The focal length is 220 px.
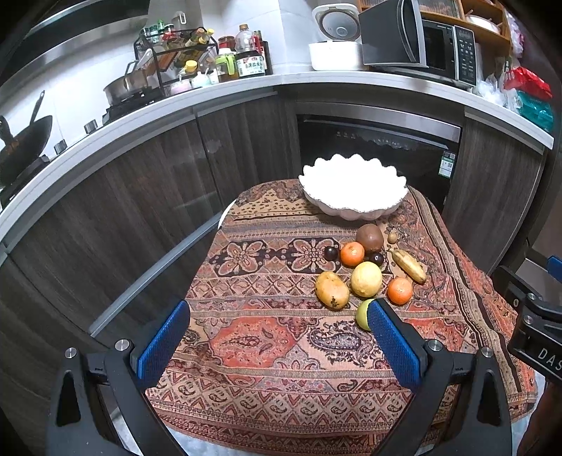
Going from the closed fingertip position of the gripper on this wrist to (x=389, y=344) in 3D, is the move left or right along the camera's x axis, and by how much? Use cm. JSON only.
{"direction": "right", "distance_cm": 5.1}

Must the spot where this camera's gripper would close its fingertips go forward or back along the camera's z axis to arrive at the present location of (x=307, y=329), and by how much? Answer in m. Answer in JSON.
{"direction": "forward", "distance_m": 0.183}

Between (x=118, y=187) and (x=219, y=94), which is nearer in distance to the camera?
(x=118, y=187)

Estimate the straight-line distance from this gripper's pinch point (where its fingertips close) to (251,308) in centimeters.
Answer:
24.8

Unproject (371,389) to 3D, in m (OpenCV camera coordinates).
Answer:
(0.133, 0.214, 0.229)

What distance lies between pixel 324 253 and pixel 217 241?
0.824 feet

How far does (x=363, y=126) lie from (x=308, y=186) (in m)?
0.321

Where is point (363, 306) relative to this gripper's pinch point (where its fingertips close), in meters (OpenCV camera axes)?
(0.128, 0.066, 0.164)

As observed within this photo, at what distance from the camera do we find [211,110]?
50.8 cm

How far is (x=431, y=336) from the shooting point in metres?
0.257

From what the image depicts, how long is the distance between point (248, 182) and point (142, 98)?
50.0 cm

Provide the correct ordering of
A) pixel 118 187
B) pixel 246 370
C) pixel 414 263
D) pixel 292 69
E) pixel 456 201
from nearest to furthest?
1. pixel 246 370
2. pixel 414 263
3. pixel 118 187
4. pixel 456 201
5. pixel 292 69

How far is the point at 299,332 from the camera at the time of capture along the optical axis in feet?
1.029

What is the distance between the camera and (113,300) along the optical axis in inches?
17.77

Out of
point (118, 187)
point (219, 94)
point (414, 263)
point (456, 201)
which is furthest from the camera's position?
point (456, 201)

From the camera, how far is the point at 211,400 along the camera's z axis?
0.218 metres

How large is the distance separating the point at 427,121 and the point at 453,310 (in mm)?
527

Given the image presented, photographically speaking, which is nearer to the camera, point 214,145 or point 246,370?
point 246,370

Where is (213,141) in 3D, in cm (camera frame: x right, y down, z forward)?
(-18.6, -28.0, 56.2)

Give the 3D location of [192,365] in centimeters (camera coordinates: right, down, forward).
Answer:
(-12.7, 18.8, 26.1)

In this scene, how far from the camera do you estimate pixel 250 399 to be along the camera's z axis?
0.769 ft

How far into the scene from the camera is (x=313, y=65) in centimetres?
74.8

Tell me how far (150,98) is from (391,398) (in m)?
0.966

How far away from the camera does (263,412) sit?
0.218m

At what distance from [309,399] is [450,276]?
1.100 ft

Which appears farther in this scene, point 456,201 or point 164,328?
point 456,201

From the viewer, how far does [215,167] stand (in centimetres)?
60.2
